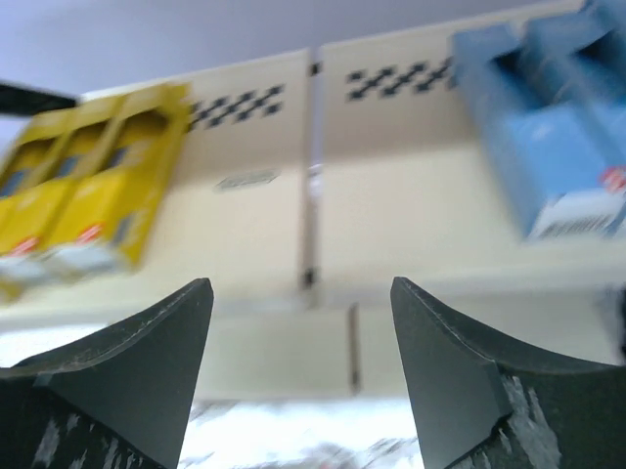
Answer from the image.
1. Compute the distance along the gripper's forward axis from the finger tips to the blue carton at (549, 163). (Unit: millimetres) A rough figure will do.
~59 millimeters
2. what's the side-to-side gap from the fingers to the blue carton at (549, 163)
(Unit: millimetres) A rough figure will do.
right by 116 millimeters
